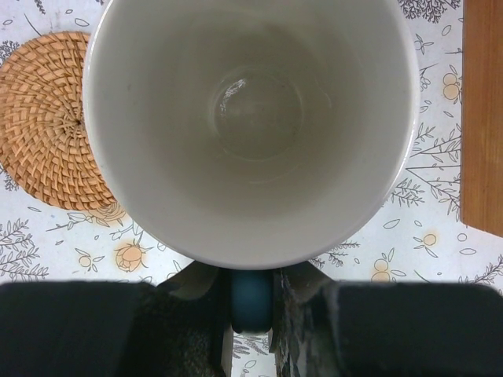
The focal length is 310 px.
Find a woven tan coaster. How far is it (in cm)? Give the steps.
Pixel: (47, 118)
Edges: (33, 39), (66, 208)
Span in the image = sqrt((66 - 33)**2 + (208 - 39)**2) = 172 px
Real span ~ 10.2 cm
Depth = focal length * real span / span in the image = 310 * 10.2 / 172 = 18.4 cm
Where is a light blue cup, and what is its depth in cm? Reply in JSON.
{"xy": [251, 118], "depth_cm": 15.2}
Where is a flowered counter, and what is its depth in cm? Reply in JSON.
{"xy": [440, 228], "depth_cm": 20.6}
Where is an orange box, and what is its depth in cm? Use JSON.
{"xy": [483, 118], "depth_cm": 17.9}
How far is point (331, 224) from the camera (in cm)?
8.0
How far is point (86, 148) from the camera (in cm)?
18.7
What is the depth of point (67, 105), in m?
0.184
